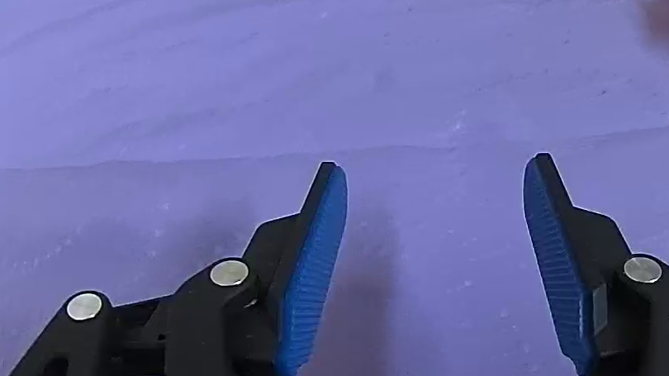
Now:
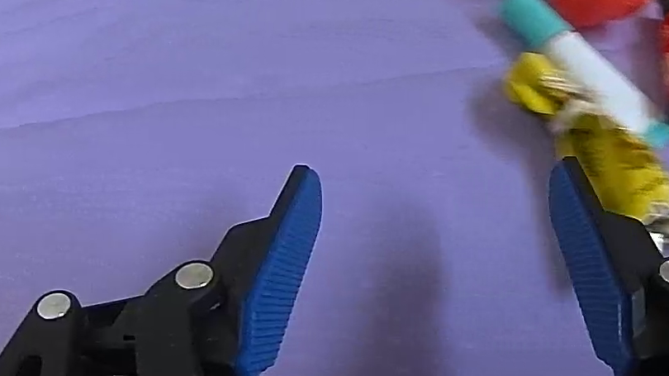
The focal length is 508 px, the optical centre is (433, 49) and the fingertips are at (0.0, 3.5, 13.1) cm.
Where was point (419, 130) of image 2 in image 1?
[656, 187]
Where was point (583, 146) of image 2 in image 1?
out of view
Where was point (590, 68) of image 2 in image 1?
out of view
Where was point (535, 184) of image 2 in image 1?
out of view
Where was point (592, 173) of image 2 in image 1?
out of view
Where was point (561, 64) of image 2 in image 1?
out of view
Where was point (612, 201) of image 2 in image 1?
out of view
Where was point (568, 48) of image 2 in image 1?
out of view
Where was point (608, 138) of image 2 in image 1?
out of view
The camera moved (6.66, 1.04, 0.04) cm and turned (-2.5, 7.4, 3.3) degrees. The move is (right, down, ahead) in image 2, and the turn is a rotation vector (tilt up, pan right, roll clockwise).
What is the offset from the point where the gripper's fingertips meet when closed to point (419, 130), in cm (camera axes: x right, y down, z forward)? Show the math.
Match in image 1: (656, 187)
Lens distortion: too large to triangulate
Estimated depth ≈ 18.0 cm
Right of the camera = (x - centre x) * depth / focal length = (419 - 433) * 18.0 / 508 = -0.5 cm
Down from the camera = (y - centre y) * depth / focal length = (130 - 49) * 18.0 / 508 = 2.9 cm
From the fingertips = (right, down, depth) - fingertips = (-0.5, 2.9, 18.0) - (0.0, 3.5, 13.1) = (-0.5, -0.6, 4.9) cm
Between the fingers? no
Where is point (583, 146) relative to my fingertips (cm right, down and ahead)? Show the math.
Match in image 1: out of view, so can't triangulate
Estimated depth ≈ 15.7 cm
Right of the camera ≈ 4.8 cm
Down from the camera ≈ 3.1 cm
From the fingertips = (right, down, depth) - fingertips = (4.8, 3.1, 15.7) - (0.0, 3.5, 13.1) = (4.8, -0.4, 2.6) cm
Between the fingers? no
